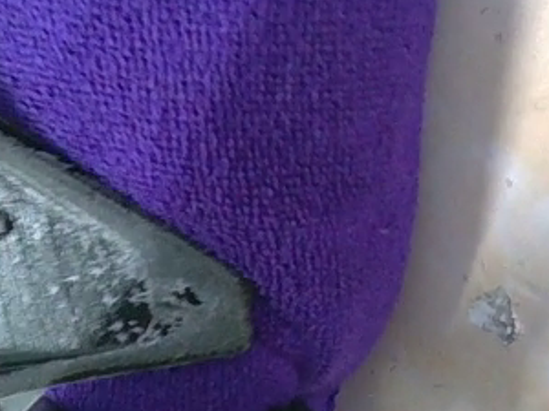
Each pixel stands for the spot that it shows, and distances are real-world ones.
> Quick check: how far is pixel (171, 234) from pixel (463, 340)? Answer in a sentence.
The 3D distance between pixel (171, 234) and pixel (463, 340) comes to 5.2cm.
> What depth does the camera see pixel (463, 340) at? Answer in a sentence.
Pixel (463, 340) lies at roughly 12.5cm from the camera.
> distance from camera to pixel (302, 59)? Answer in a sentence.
The camera depth at pixel (302, 59) is 9.9cm.
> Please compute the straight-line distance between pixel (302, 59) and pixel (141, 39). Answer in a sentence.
Pixel (302, 59) and pixel (141, 39) are 2.0cm apart.
